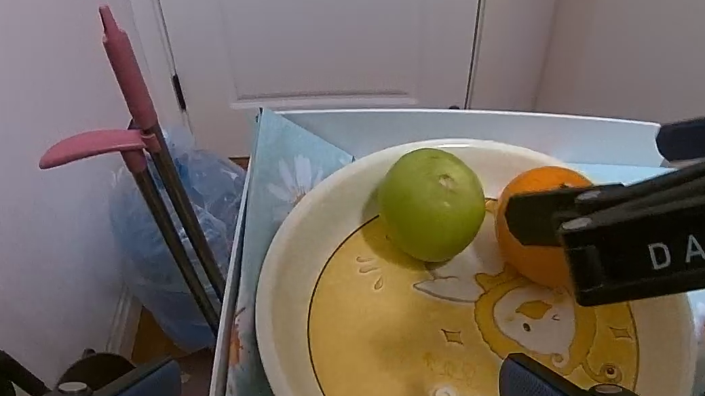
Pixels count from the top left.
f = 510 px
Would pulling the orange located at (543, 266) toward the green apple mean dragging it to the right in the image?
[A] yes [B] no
B

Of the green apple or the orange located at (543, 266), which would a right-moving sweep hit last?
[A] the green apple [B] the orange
B

